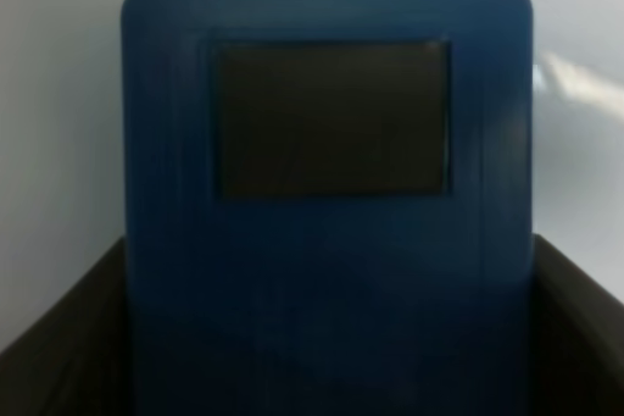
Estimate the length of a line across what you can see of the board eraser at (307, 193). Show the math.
Physical size: about 5.3 cm
Opposite edges: (127, 193), (530, 193)
Size in the image = 530 - 127 = 403 px
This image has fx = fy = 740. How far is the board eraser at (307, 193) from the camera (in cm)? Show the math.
Distance from the camera = focal length * physical size / size in the image = 740 * 5.3 / 403 = 9.7 cm
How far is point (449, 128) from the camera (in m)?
0.096
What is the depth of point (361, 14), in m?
0.095
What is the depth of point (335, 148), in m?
0.094
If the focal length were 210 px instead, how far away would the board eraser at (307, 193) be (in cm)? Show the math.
Distance from the camera = focal length * physical size / size in the image = 210 * 5.3 / 403 = 2.8 cm
